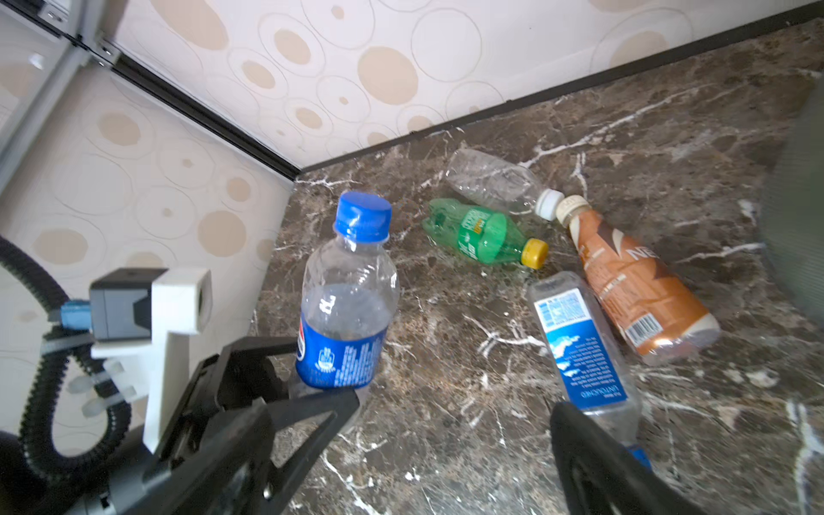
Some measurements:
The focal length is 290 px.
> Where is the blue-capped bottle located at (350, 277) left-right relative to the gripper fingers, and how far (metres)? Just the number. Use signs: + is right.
-0.032
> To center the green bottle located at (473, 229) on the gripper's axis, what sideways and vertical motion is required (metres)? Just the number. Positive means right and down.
[+0.077, +0.039]
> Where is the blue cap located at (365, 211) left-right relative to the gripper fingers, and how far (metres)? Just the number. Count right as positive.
-0.022
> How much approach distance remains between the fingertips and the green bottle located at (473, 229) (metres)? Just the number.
0.251
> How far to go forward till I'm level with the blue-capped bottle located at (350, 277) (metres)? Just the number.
0.077
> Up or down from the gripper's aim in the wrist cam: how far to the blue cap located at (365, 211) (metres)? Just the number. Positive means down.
-0.039
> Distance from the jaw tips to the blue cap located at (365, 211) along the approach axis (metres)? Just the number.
0.082
